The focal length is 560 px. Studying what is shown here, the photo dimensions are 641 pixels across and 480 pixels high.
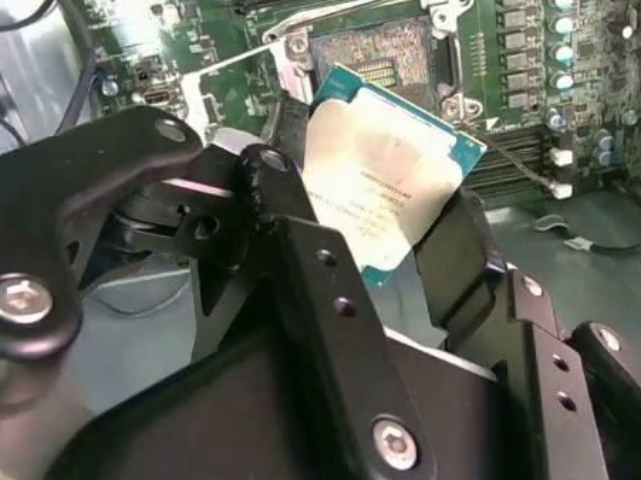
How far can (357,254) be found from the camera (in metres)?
0.156

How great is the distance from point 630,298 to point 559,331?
165 mm

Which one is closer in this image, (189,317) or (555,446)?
(555,446)

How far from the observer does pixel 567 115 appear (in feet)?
0.950

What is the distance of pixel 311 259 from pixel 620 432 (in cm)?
6.4

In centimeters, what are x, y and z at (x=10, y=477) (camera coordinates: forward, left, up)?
(5.7, 3.0, -2.3)

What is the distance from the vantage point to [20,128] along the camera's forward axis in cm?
31.5

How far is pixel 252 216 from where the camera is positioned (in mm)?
98

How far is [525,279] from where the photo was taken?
121 millimetres

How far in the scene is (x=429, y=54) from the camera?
27.2cm

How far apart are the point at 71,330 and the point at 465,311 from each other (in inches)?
3.44

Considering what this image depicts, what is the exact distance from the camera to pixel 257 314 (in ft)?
0.295

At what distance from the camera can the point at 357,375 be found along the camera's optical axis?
69 millimetres

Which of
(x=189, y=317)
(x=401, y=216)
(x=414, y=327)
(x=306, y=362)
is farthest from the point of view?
(x=189, y=317)

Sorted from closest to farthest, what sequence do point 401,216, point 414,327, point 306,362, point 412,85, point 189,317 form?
1. point 306,362
2. point 401,216
3. point 414,327
4. point 412,85
5. point 189,317

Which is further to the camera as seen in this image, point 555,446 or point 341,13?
point 341,13

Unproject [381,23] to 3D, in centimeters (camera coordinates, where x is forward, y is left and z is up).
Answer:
(26.5, -3.0, 10.5)

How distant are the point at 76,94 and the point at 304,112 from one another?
0.162 meters

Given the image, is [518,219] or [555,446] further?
[518,219]

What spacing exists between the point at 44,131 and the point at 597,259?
303mm

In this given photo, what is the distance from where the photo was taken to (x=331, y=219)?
15.0cm

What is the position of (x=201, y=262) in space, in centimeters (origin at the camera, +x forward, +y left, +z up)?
(10.9, 2.3, -0.4)

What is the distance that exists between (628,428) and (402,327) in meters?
0.164
